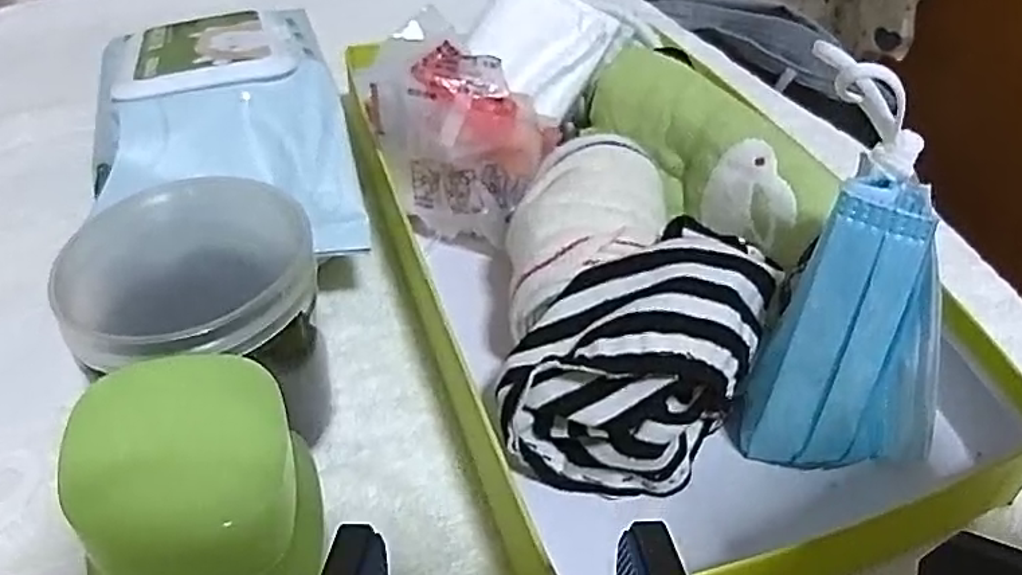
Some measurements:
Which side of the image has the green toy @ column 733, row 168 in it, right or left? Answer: right
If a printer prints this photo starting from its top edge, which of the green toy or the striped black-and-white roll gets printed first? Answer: the green toy
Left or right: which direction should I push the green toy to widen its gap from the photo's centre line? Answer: right
